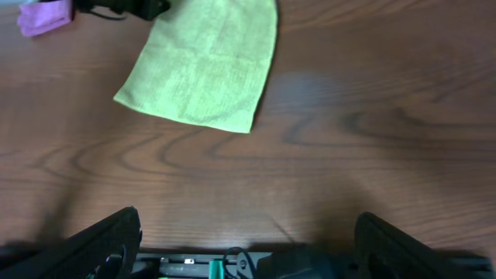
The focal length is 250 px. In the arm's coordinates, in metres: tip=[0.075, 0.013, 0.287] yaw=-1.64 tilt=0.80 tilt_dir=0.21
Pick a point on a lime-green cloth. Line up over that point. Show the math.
Lime-green cloth: at (195, 82)
Spot straight below the gripper: (303, 227)
Gap right in the image ≈ -0.187 m
Gap up in the image ≈ 0.265 m
Image right, in the arm's axes = (cos(yaw), sin(yaw)) = (cos(-1.64), sin(-1.64)) = (-0.069, -0.998)
Image up, in the arm's axes = (-sin(yaw), cos(yaw)) = (0.998, -0.069)
Move = gap right * image right + gap up * image up = -0.187 * (-0.069, -0.998) + 0.265 * (0.998, -0.069) = (0.277, 0.168) m
Target = tip + move = (0.075, 0.013) + (0.277, 0.168) = (0.352, 0.181) m
Distance to move = sqrt(0.277^2 + 0.168^2) = 0.324 m
Already lined up (within 0.02 m)? 0.324 >= 0.02, so no
